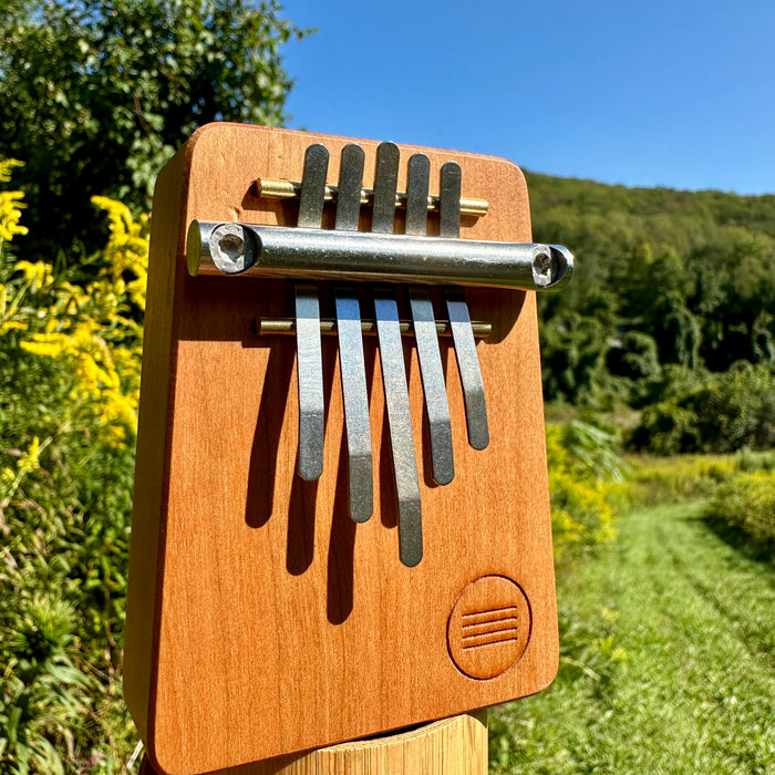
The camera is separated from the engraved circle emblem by 30.9 cm.
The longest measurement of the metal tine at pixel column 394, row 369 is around 10.9 cm.
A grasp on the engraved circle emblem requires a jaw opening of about 2.4 cm.
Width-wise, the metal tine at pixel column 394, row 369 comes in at 0.5 cm.
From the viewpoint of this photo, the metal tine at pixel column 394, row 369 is 28.0 cm away.
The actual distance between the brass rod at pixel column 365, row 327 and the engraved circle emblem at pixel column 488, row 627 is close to 9.5 cm.
